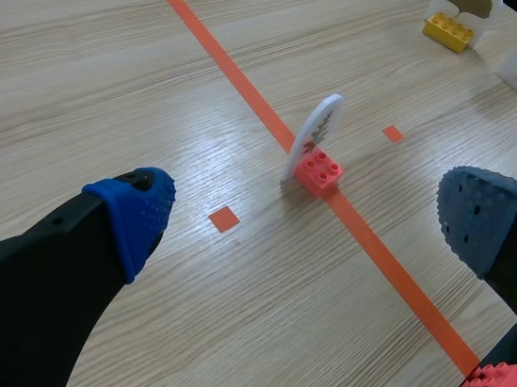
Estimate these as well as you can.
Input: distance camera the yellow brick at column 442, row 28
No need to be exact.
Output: 21 in
